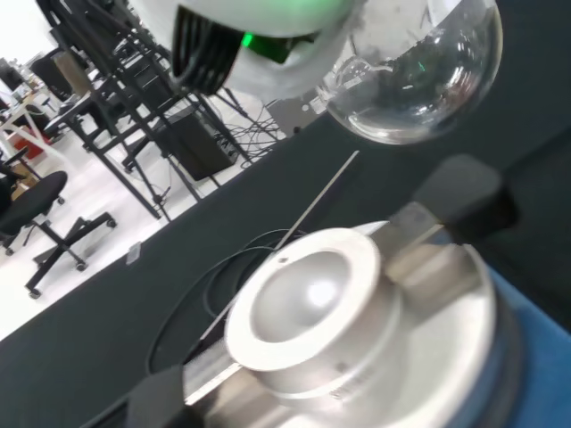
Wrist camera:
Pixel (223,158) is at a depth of 276.7 centimeters.
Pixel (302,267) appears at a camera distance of 25.3 centimeters.
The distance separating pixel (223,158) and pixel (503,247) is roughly 245.8 centimeters.
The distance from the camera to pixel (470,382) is 18.9 centimeters.
